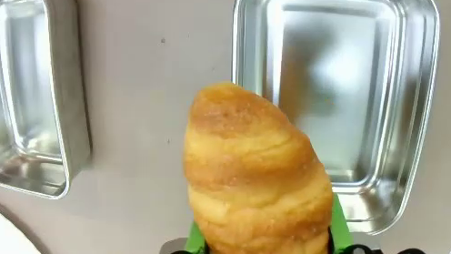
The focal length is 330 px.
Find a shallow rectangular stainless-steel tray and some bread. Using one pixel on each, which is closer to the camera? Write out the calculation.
Shallow rectangular stainless-steel tray: at (344, 59), depth ≈ 23.9 cm
Bread: at (261, 191), depth ≈ 10.8 cm
Compare the depths: 10.8 < 23.9
Closer: bread
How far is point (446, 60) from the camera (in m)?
0.229
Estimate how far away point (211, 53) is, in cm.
24.7
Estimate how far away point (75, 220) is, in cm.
32.7
